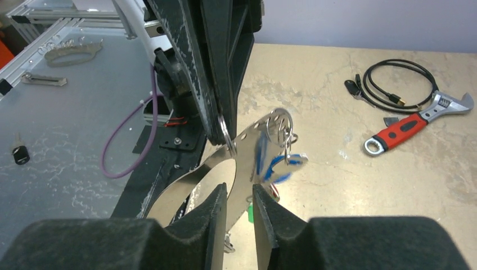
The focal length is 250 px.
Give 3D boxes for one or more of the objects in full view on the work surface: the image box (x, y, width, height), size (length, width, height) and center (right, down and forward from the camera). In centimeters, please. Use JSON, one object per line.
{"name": "red adjustable wrench", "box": [364, 91, 110, 65], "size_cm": [23.9, 5.4, 1.9], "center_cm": [33.1, -2.4, 44.4]}

